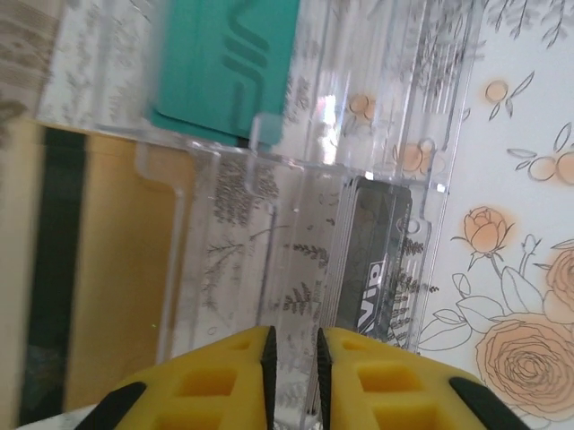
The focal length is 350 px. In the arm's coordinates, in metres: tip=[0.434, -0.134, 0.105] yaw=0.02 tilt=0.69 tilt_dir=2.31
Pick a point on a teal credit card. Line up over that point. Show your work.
Teal credit card: pixel (224, 62)
Going straight down, the gripper lands at: (346, 313)
Gap right in the image ≈ -0.026 m
Gap up in the image ≈ 0.086 m
Image right, in the arm's axes = (cos(yaw), sin(yaw)) = (cos(0.02), sin(0.02)) = (1.000, 0.020)
Image up, in the arm's axes = (-sin(yaw), cos(yaw)) = (-0.020, 1.000)
Move = gap right × image right + gap up × image up = -0.026 × (1.000, 0.020) + 0.086 × (-0.020, 1.000) = (-0.028, 0.085) m
New position = tip + move = (0.434, -0.134) + (-0.028, 0.085) = (0.406, -0.049) m
Length of the move = √((-0.028)² + 0.085²) = 0.089 m
Lined up to begin with (within 0.02 m)? 0.089 ≥ 0.02, so no
